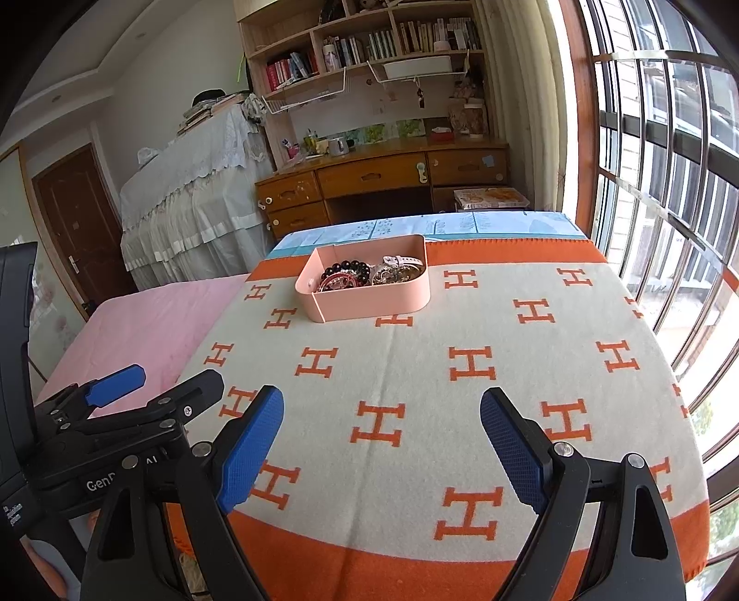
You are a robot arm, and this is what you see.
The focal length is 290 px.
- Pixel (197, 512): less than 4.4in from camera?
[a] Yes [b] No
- a
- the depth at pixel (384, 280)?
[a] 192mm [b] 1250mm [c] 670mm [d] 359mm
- d
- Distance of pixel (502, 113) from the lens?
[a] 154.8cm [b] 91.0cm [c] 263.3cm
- b
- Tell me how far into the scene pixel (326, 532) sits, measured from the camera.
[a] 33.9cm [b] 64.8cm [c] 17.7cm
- c
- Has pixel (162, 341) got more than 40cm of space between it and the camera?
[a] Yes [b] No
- a
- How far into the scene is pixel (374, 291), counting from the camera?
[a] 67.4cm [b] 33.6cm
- b
